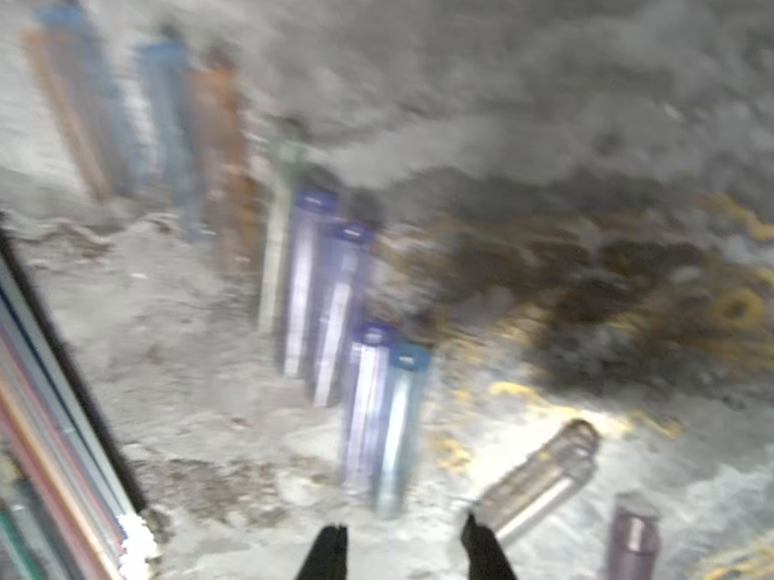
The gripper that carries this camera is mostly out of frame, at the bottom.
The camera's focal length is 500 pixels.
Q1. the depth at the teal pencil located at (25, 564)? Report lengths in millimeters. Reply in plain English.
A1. Approximately 308 millimeters.

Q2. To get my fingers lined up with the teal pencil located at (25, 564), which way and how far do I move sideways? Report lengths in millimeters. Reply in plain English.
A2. Approximately 240 millimeters to the left.

